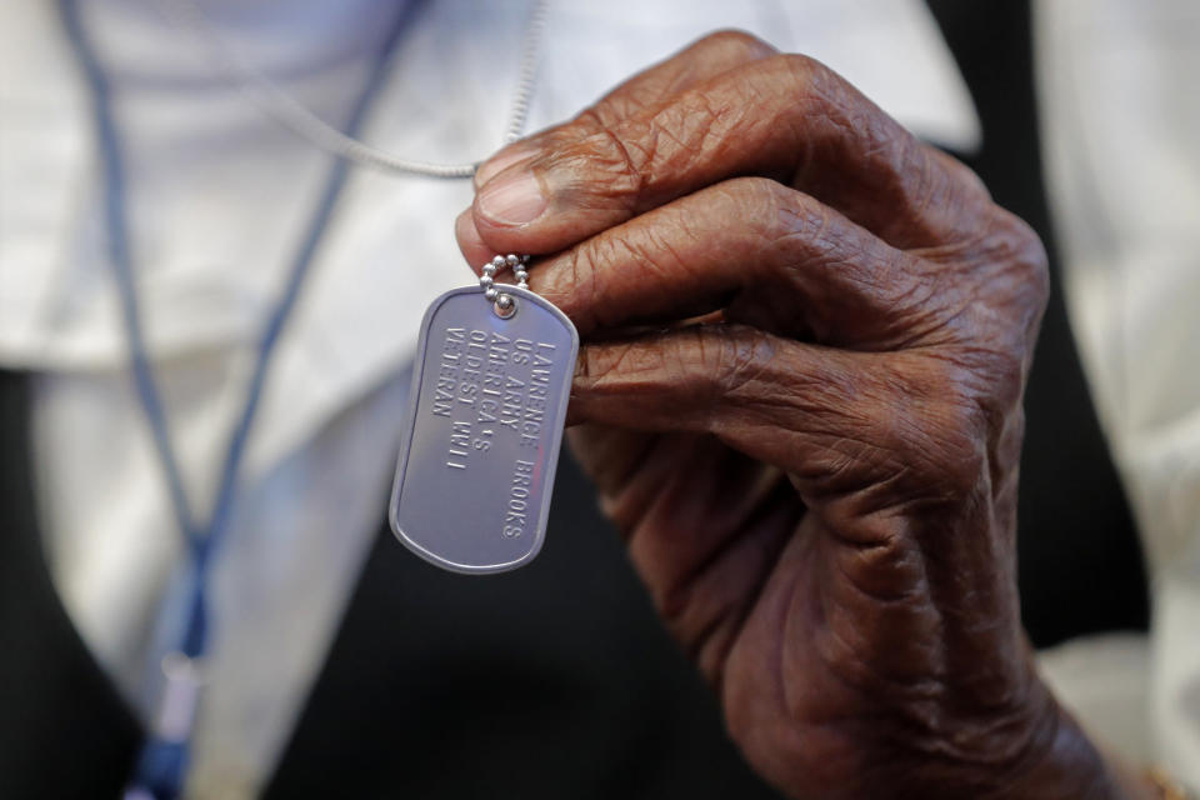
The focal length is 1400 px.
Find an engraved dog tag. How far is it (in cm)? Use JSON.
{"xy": [483, 430], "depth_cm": 24.3}
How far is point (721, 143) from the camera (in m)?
0.241
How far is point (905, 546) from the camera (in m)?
0.256
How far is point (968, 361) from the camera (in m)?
0.254
